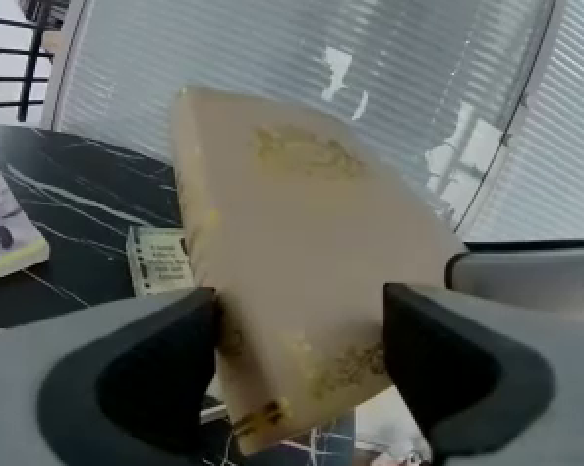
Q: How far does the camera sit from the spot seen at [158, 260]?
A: about 36.5cm
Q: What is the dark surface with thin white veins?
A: It is a black marble-patterned tabletop.
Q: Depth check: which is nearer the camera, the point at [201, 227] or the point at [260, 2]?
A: the point at [201, 227]
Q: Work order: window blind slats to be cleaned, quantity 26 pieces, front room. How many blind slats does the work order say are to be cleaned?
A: 26 pieces
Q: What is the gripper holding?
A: A tan book with gold decoration
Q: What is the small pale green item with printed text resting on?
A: It is resting on the black marble-patterned table.
